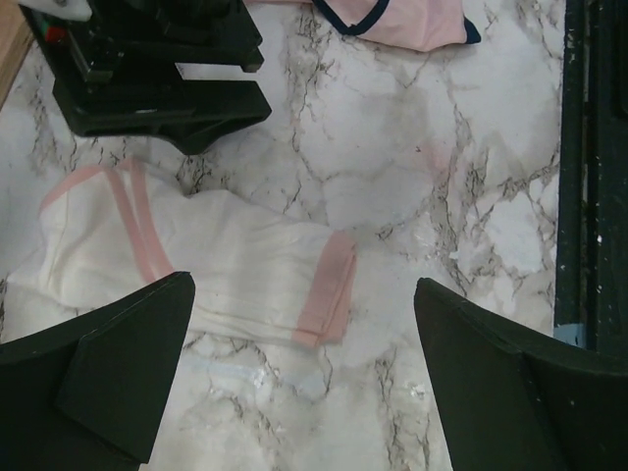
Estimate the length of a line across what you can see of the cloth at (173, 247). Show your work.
Actual size ≈ 21.1 cm
Endpoints: (43, 233), (355, 267)
Size in the image = sqrt((355 - 43)^2 + (267 - 233)^2) = 314 px
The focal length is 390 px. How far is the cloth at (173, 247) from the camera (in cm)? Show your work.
Depth = focal length * actual size / size in the image = 390 * 21.1 / 314 = 26.2 cm
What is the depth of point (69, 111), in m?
0.142
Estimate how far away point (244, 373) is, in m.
0.252
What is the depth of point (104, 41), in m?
0.135
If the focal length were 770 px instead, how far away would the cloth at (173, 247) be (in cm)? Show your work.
Depth = focal length * actual size / size in the image = 770 * 21.1 / 314 = 51.7 cm
